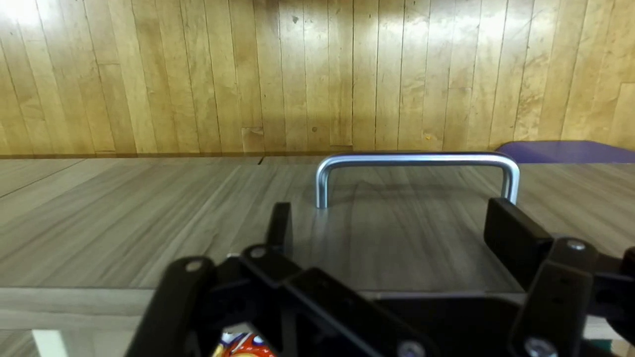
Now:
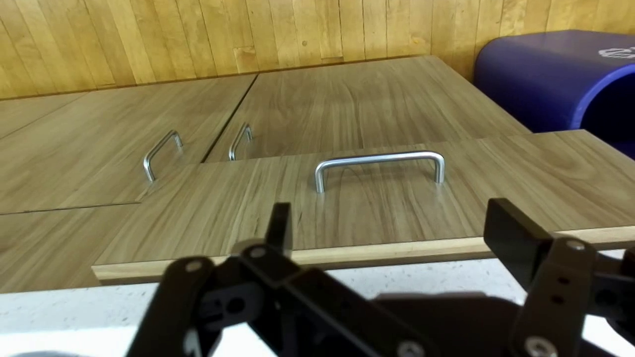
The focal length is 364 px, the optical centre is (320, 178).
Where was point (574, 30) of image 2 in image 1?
[589, 142]
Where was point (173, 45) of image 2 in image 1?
[180, 119]
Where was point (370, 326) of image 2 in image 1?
on the gripper
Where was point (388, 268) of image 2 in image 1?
out of view
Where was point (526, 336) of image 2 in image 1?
on the gripper
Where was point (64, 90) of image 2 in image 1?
[61, 152]
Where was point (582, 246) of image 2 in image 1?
on the gripper
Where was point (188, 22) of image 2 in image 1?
[199, 98]
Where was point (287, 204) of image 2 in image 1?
on the gripper
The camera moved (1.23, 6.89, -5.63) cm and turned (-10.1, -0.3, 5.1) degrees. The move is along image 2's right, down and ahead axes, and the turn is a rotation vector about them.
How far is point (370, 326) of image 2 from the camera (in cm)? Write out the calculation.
Match in image 1: it moves with the camera, so can't triangulate
Depth by eye ≈ 7.6 cm
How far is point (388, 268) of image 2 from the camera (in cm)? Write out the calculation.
Match in image 1: out of view, so can't triangulate
Depth by eye ≈ 23.5 cm
